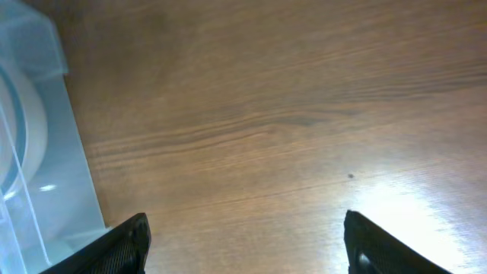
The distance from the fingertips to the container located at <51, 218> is 35 cm.
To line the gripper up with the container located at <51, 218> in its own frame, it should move 25 cm left and 16 cm down.
